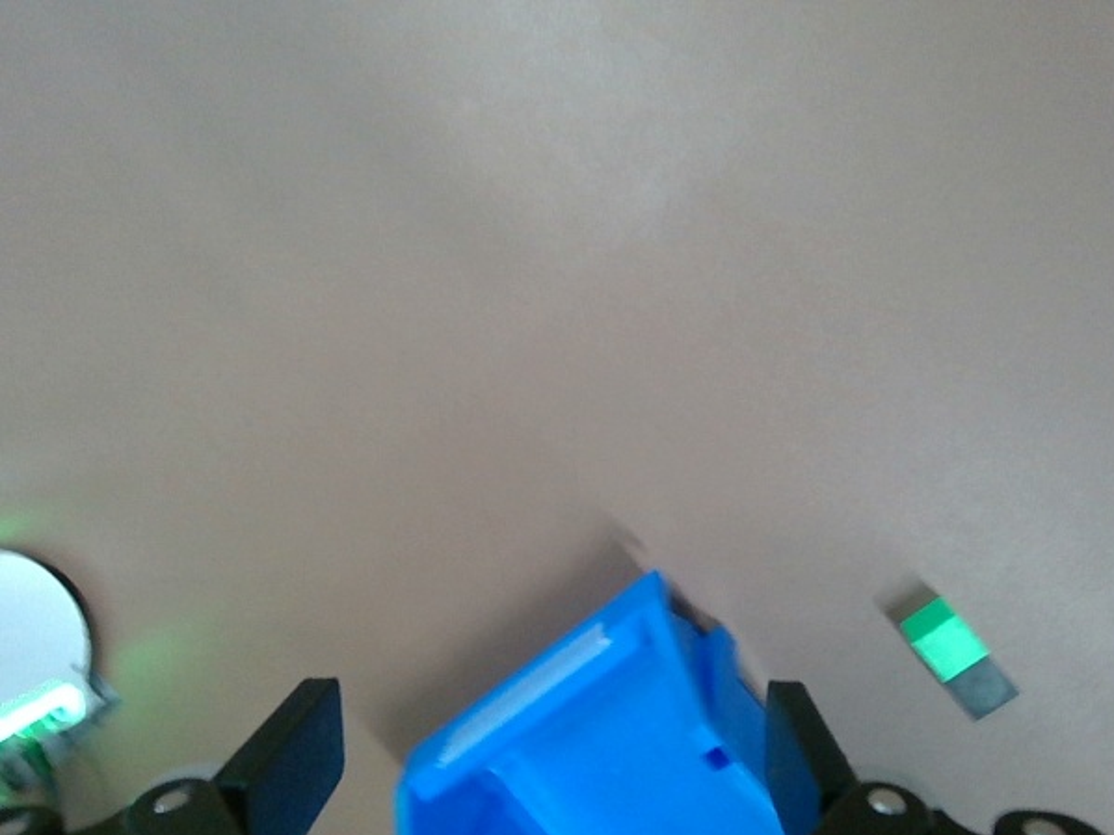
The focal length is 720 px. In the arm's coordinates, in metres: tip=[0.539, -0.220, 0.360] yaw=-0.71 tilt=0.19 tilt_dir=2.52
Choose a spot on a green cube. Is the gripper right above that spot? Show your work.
Green cube: pixel (940, 642)
Going straight down, the gripper lands at: (680, 487)
Offset right in the picture: about 0.180 m
Offset up in the picture: about -0.109 m
Picture right, in the arm's axes = (cos(yaw), sin(yaw)) = (cos(-0.71), sin(-0.71)) = (0.758, -0.652)
Picture up, in the arm's axes = (-sin(yaw), cos(yaw)) = (0.652, 0.758)
Move = offset right * picture right + offset up * picture up = 0.180 * (0.758, -0.652) + (-0.109) * (0.652, 0.758) = (0.065, -0.200) m
New position = tip + move = (0.539, -0.220) + (0.065, -0.200) = (0.604, -0.420) m
Distance to move = sqrt(0.065^2 + (-0.200)^2) = 0.210 m
Lined up (within 0.02 m)? 0.210 >= 0.02, so no
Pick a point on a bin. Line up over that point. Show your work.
Bin: pixel (558, 700)
Going straight down, the gripper lands at: (680, 487)
Offset right in the picture: about -0.077 m
Offset up in the picture: about -0.136 m
Picture right, in the arm's axes = (cos(yaw), sin(yaw)) = (cos(-0.71), sin(-0.71)) = (0.758, -0.652)
Picture up, in the arm's axes = (-sin(yaw), cos(yaw)) = (0.652, 0.758)
Move = offset right * picture right + offset up * picture up = -0.077 * (0.758, -0.652) + (-0.136) * (0.652, 0.758) = (-0.147, -0.053) m
New position = tip + move = (0.539, -0.220) + (-0.147, -0.053) = (0.392, -0.273) m
Distance to move = sqrt((-0.147)^2 + (-0.053)^2) = 0.156 m
Lined up to begin with (within 0.02 m)? 0.156 >= 0.02, so no
